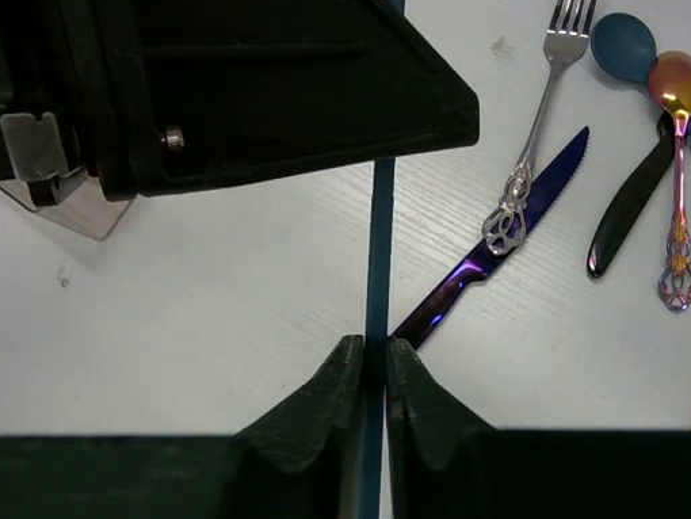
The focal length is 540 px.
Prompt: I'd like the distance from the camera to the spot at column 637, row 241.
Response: About 29.4 cm.

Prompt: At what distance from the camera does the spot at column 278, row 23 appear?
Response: About 10.7 cm.

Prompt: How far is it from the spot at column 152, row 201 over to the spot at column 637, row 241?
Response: They're about 33.0 cm apart.

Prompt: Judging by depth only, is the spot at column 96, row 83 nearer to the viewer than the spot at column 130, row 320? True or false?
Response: True.

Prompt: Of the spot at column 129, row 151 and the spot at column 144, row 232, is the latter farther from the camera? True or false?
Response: True.

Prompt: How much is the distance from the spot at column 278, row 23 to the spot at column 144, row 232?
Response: That's roughly 32.1 cm.

